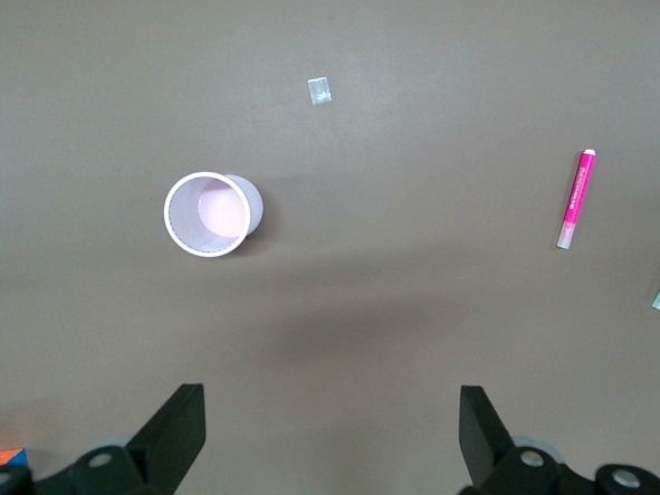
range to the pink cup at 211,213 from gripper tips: 427 mm
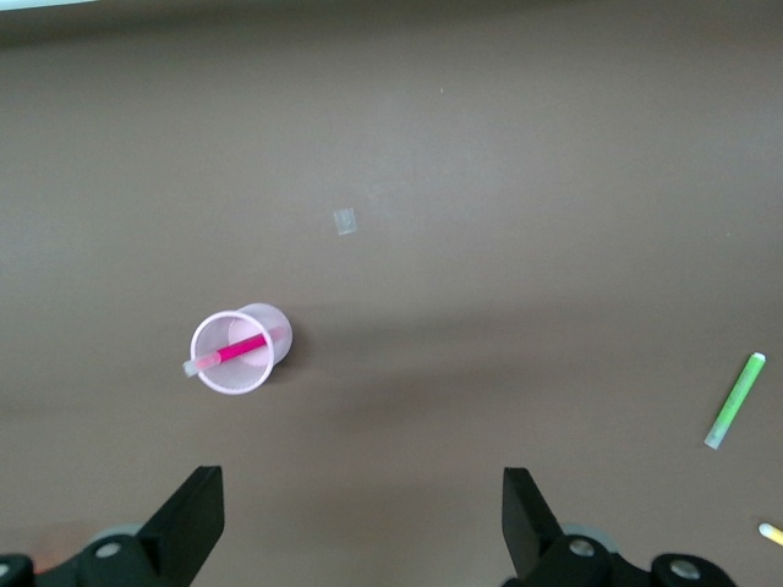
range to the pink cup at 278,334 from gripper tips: 401 mm
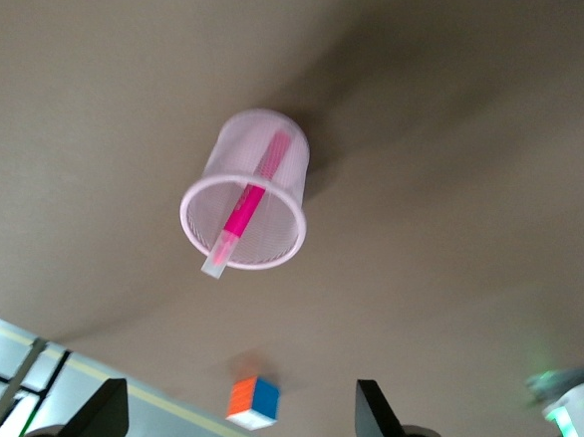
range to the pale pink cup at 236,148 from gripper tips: 169 mm
